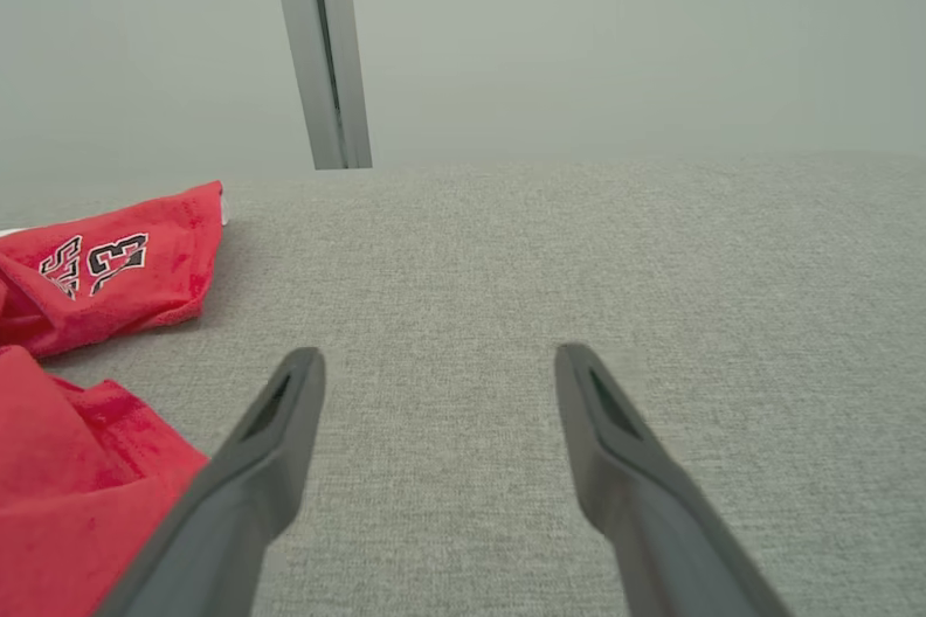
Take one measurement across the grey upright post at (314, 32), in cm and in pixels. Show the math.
Physical size ≈ 7.9 cm
Edge pixels: (287, 36), (356, 28)
Size in the image = √((356 - 287)² + (36 - 28)²) = 69 px
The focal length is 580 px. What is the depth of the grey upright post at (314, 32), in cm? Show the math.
Distance = focal length × physical size / size in the image = 580 × 7.9 / 69 = 66.4 cm
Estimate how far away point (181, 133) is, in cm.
72.7
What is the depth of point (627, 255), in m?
0.292
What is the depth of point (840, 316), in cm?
24.8
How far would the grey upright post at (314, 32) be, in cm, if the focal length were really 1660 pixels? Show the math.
Distance = focal length × physical size / size in the image = 1660 × 7.9 / 69 = 190.1 cm
